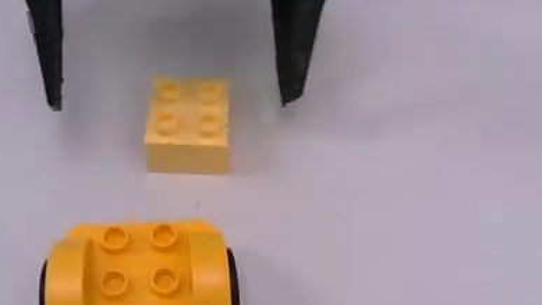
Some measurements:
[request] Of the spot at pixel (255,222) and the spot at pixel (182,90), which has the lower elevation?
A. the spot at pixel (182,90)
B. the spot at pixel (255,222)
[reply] B
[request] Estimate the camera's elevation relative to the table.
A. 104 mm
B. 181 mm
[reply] B
